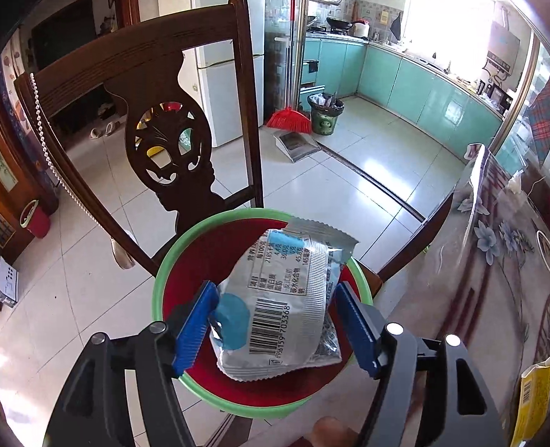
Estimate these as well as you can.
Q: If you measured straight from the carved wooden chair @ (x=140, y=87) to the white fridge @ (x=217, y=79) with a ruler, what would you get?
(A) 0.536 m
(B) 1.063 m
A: B
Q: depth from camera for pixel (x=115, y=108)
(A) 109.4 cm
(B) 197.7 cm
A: B
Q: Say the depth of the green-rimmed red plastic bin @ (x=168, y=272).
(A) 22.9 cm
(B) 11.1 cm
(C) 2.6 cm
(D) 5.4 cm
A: A
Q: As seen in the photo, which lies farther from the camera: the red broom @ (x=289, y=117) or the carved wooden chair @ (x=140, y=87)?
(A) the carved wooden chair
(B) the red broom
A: B
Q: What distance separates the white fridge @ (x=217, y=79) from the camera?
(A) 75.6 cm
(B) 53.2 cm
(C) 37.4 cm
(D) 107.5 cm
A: D
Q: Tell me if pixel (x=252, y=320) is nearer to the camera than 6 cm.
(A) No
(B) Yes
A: A
